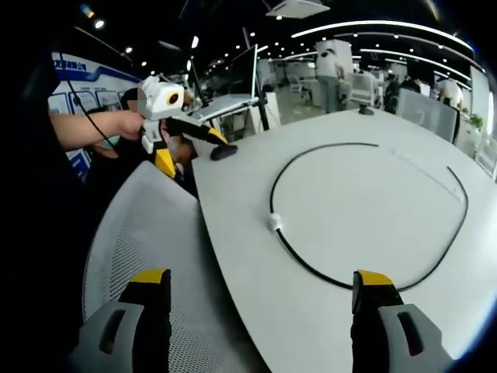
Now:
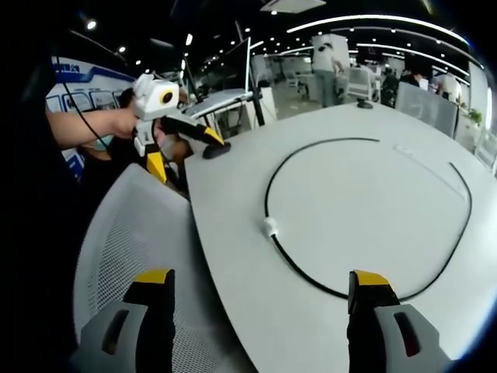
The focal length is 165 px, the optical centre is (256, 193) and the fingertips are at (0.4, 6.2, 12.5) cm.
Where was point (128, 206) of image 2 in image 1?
[139, 204]
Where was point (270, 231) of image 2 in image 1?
[274, 226]
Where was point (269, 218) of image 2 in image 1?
[273, 214]
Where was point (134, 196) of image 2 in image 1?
[145, 194]
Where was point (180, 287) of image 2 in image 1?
[187, 286]
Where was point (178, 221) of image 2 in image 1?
[187, 219]
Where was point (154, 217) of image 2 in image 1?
[163, 215]
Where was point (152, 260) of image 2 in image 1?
[161, 258]
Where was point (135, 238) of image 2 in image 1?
[146, 235]
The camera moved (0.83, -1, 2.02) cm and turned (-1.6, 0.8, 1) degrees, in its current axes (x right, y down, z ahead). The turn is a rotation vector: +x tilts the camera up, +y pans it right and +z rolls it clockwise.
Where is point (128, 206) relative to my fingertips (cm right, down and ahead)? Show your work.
Same point in image 1: (139, 204)
Lens distortion: too large to triangulate
Depth ≈ 22.2 cm
Right of the camera ≈ -22.2 cm
Down from the camera ≈ 2.2 cm
Offset = (right, down, depth) - fingertips = (-22.2, 2.2, 22.2) - (0.4, 6.2, 12.5) = (-22.6, -4.0, 9.7) cm
Would the fingertips close on that exact spot? no
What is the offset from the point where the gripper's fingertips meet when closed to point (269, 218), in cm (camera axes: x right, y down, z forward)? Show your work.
Same point in image 1: (273, 214)
Lens distortion: small
Without the rotation = (273, 214) rotated by (1.6, -0.8, -1) degrees = (271, 209)
Disparity in y = 209 - 218 = -9 px, too small to triangulate
Depth ≈ 26.0 cm
Right of the camera = (x - centre x) × depth / focal length = (269 - 256) × 26.0 / 165 = 2.0 cm
Down from the camera = (y - centre y) × depth / focal length = (218 - 193) × 26.0 / 165 = 3.9 cm
Offset = (right, down, depth) - fingertips = (2.0, 3.9, 26.0) - (0.4, 6.2, 12.5) = (1.6, -2.3, 13.5) cm
Would the fingertips close on that exact spot? no
